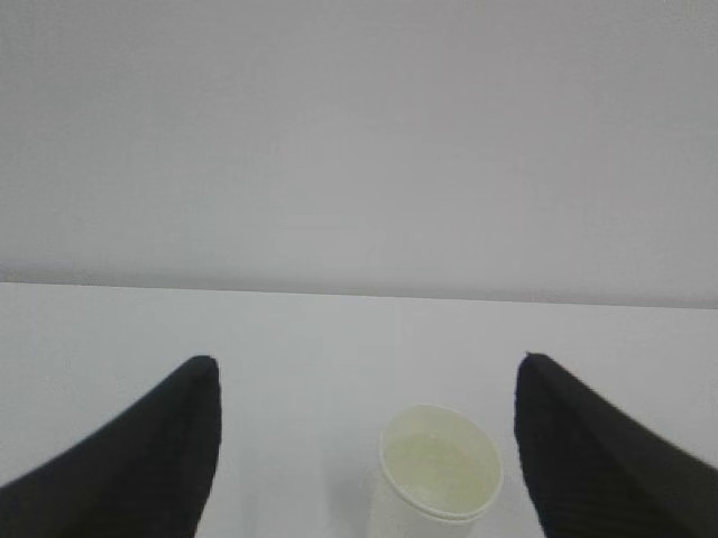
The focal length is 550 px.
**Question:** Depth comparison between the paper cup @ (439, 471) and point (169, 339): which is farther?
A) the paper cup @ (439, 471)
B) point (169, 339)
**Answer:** B

